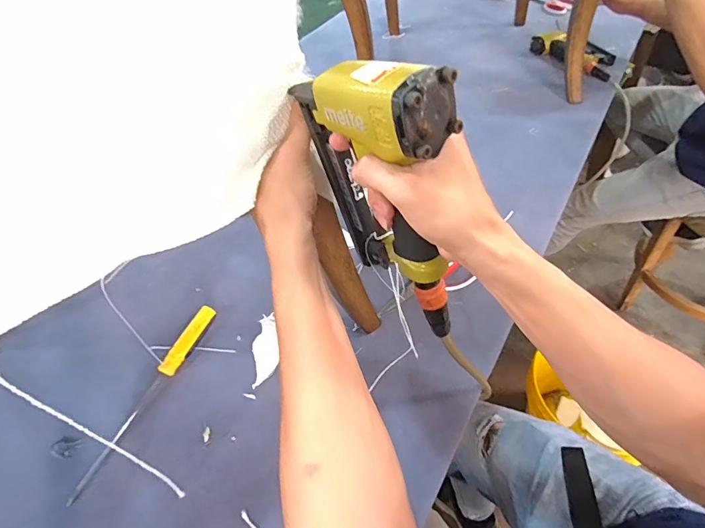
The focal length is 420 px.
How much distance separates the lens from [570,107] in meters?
0.942

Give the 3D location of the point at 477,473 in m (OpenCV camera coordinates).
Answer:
(0.194, 0.323, 0.627)

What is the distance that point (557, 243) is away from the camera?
3.946 feet

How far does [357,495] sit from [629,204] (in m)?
1.060

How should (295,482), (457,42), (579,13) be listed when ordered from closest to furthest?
(295,482) < (579,13) < (457,42)

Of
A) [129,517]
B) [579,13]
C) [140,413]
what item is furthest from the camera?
[579,13]

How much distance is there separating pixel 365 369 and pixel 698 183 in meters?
0.898

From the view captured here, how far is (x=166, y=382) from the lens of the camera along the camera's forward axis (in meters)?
0.638

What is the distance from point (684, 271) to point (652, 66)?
2.967 feet

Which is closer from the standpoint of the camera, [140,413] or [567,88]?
[140,413]

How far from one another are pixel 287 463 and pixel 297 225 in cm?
16.7

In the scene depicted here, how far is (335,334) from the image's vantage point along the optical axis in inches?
12.28

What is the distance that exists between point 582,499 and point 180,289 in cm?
67.0

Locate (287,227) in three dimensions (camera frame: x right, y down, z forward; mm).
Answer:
(-48, -28, 326)

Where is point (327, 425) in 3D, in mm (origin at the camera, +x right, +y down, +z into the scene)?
(-15, 102, 268)

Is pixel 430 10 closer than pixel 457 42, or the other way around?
pixel 457 42

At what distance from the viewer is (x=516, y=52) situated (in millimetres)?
1161

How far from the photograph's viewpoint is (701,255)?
1.452m

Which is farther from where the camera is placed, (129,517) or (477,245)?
(129,517)

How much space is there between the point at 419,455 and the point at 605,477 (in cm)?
22.8

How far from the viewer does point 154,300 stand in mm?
743

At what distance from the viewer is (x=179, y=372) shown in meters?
0.645

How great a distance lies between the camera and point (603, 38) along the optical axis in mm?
1122
